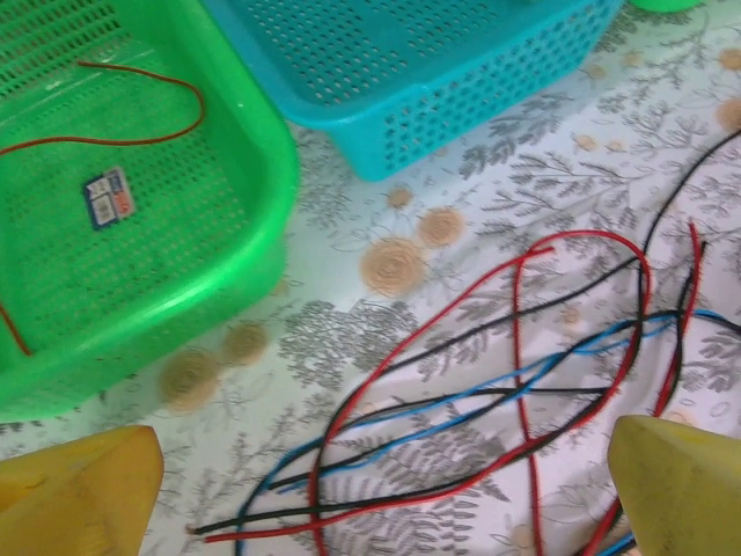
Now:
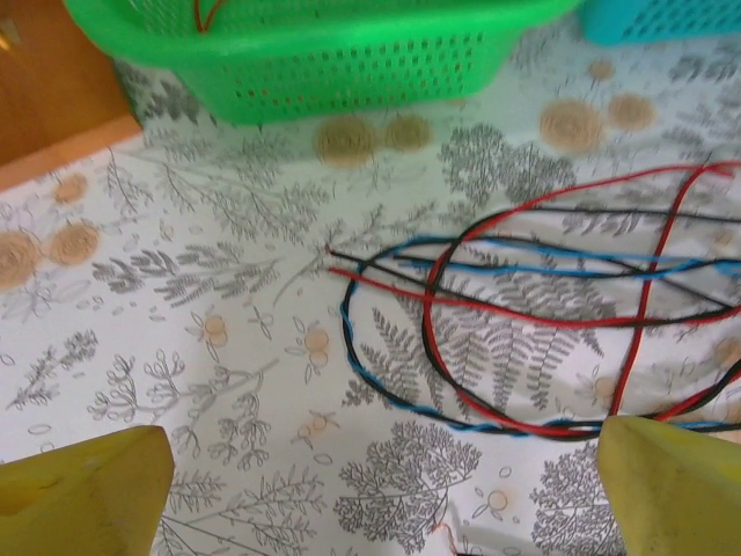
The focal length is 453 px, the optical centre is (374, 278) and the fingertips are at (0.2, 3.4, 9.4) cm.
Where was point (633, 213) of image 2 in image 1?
[480, 330]
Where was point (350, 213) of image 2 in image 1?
[214, 456]
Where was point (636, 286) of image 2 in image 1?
[511, 408]
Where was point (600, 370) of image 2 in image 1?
[512, 518]
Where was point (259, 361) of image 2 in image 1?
out of view
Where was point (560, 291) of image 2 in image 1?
[442, 446]
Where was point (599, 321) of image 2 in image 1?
[491, 465]
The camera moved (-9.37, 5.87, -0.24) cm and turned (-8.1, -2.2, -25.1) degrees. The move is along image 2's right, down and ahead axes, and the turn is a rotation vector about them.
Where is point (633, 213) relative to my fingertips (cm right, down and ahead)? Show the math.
Same point in image 1: (480, 330)
Lens distortion: small
Corrected for the turn = (480, 330) rotated by (8.1, 2.2, 25.1) degrees = (478, 311)
Shift in x = 478 − 633 = -155 px
Pixels from centre = 478 − 374 = 104 px
Depth = (focal length × move right − pixels from centre × move ahead) / shift = (453 × (-9.37) − 104 × (-0.24)) / (-155) = (-4244.61 − (-24.96)) / (-155) = -4219.65 / (-155) = 27.2 cm
Right of the camera ≈ 15.8 cm
Down from the camera ≈ -4.0 cm
From the fingertips = (right, down, depth) − fingertips = (15.8, -4.0, 27.2) − (0.2, 3.4, 9.4) = (15.6, -7.4, 17.8) cm
Between the fingers? no
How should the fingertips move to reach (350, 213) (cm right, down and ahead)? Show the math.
Same point in image 1: (214, 456)
Lens distortion: small
Corrected for the turn = (214, 456) rotated by (8.1, 2.2, 25.1) degrees = (194, 310)
Shift in x = 194 − 350 = -156 px
Pixels from centre = 194 − 374 = -180 px
Depth = (focal length × move right − pixels from centre × move ahead) / shift = (453 × (-9.37) − (-180) × (-0.24)) / (-156) = (-4244.61 − 43.2) / (-156) = -4287.81 / (-156) = 27.5 cm
Right of the camera = (x − centre x) × depth / focal length = (350 − 374) × 27.5 / 453 = -1.5 cm
Down from the camera = (y − centre y) × depth / focal length = (213 − 278) × 27.5 / 453 = -3.9 cm
From the fingertips = (right, down, depth) − fingertips = (-1.5, -3.9, 27.5) − (0.2, 3.4, 9.4) = (-1.7, -7.3, 18.1) cm
Between the fingers? no
